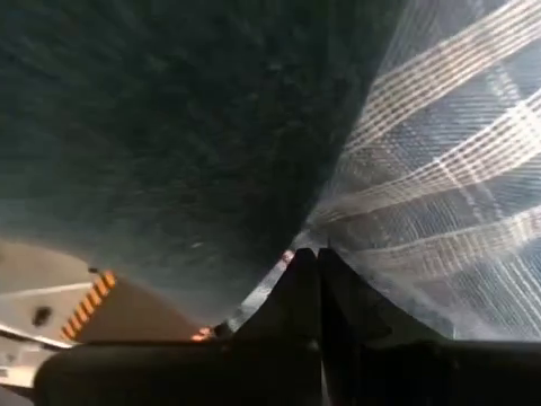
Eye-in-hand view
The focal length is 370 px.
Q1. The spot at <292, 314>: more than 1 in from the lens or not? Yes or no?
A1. Yes

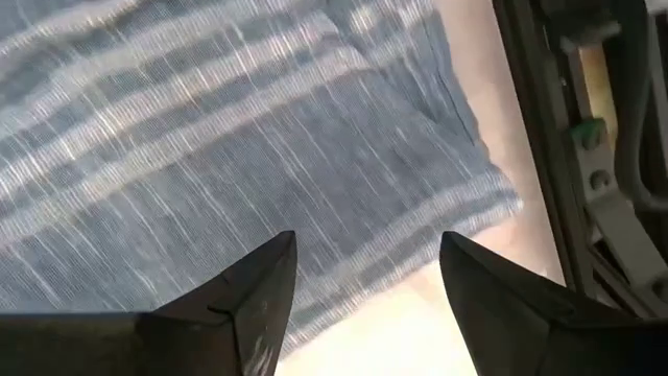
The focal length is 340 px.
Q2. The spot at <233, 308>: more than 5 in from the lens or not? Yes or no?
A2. No

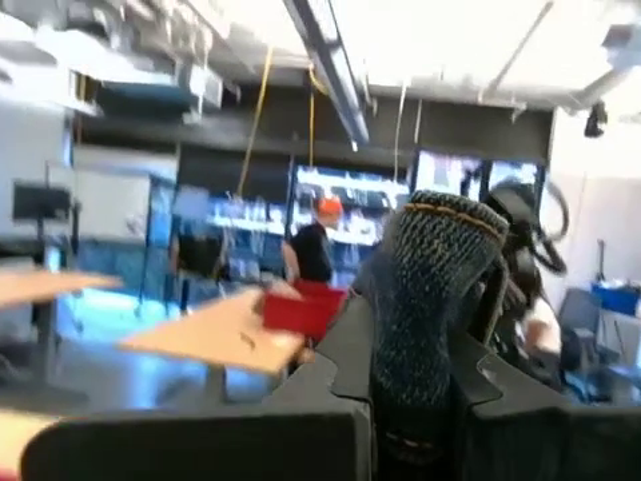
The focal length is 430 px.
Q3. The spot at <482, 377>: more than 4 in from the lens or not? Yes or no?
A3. No

